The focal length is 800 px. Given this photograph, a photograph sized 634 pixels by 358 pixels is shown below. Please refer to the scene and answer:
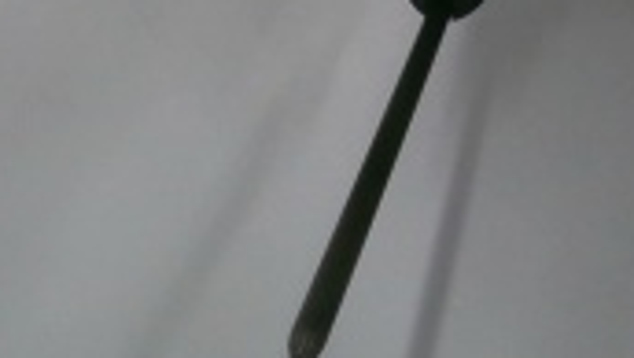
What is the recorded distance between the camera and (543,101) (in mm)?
269

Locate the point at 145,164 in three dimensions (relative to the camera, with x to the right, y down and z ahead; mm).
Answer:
(-54, -5, 247)

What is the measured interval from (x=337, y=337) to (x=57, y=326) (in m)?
0.077

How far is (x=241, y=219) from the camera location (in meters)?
0.237

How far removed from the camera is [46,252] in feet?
0.744

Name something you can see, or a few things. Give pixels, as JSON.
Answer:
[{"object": "pen", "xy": [366, 193]}]

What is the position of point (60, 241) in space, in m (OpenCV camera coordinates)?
(-0.076, 0.019, 0.229)

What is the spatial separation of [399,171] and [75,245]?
0.100 m

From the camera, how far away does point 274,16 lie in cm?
28.7

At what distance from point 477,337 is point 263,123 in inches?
3.64

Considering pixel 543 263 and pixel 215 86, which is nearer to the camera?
pixel 543 263

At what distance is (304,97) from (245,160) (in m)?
0.032

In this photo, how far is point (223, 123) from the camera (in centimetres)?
25.8

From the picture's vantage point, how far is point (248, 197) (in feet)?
0.792

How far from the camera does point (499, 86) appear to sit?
0.272 meters

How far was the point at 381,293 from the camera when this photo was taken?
226 millimetres

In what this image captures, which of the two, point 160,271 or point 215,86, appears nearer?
point 160,271
